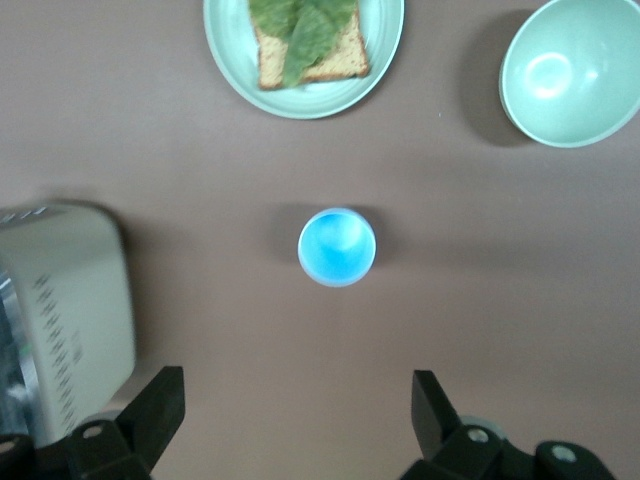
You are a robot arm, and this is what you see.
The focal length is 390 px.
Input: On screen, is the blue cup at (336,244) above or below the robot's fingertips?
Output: above
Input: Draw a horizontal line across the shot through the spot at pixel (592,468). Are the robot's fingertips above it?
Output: yes
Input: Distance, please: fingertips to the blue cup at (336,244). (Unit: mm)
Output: 308
